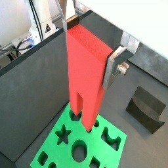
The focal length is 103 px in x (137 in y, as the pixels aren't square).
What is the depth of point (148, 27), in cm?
6.2
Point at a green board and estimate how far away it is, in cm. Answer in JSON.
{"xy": [64, 122], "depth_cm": 37.7}
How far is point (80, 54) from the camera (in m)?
0.133
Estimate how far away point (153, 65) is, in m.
0.532
